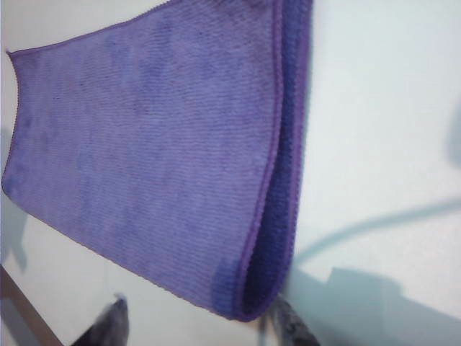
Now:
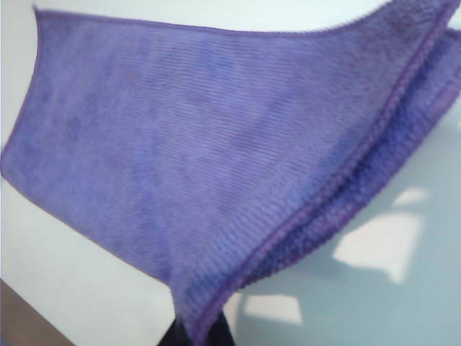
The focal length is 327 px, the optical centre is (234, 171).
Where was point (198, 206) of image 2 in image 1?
[151, 230]
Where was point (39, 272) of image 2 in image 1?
[54, 297]
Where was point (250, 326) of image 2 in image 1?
out of view
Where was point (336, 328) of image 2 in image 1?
out of view
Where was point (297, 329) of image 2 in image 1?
out of view
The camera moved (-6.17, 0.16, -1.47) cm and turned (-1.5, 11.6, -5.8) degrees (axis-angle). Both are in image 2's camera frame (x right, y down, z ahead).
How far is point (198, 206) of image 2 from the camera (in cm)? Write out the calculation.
In image 1: (151, 230)
Lens distortion: small
Corrected for the turn = (151, 230) rotated by (1.5, -11.6, 5.8) degrees = (71, 213)
Shift in x = 71 − 198 = -127 px
Pixels from centre = 71 − 234 = -163 px
Depth = (focal length × move right − pixels from centre × move ahead) ÷ shift = (327 × (-6.17) − (-163) × (-1.47)) ÷ (-127) = (-2017.59 − 239.61) ÷ (-127) = -2257.2 ÷ (-127) = 17.8 cm
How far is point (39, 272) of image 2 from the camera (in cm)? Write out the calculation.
In image 1: (54, 297)
Lens distortion: small
Corrected for the turn = (54, 297) rotated by (1.5, -11.6, 5.8) degrees = (-56, 281)
Shift in x = -56 − 39 = -95 px
Pixels from centre = -56 − 234 = -290 px
Depth = (focal length × move right − pixels from centre × move ahead) ÷ shift = (327 × (-6.17) − (-290) × (-1.47)) ÷ (-95) = (-2017.59 − 426.3) ÷ (-95) = -2443.89 ÷ (-95) = 25.7 cm
